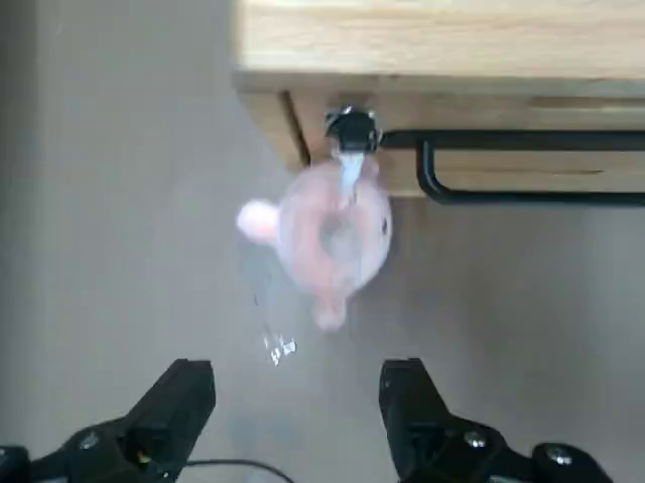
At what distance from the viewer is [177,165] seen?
1.473 ft

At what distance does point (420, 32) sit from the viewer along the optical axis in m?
0.115

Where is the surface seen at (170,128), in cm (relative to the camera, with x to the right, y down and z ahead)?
(-17.9, -13.6, 44.8)

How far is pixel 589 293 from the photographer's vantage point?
1.438 feet

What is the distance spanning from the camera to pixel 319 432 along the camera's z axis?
17.64 inches

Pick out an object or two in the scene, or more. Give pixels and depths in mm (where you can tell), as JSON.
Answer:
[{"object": "metal hook", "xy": [350, 131], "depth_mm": 155}, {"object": "pink doll", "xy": [334, 231]}, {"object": "black handle", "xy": [523, 197], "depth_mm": 188}]

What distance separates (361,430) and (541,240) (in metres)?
0.299

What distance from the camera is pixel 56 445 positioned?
1.494 ft

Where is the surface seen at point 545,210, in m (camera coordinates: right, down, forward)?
(0.250, -0.040, 0.439)

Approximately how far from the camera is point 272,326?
0.448 metres

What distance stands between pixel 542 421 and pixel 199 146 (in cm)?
50.4

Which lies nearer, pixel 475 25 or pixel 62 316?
pixel 475 25

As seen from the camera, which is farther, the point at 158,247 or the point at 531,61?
the point at 158,247

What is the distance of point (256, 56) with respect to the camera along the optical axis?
11.6cm

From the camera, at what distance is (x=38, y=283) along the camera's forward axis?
1.490ft

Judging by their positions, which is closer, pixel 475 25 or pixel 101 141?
pixel 475 25

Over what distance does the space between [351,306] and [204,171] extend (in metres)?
0.229

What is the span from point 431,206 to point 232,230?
0.229m
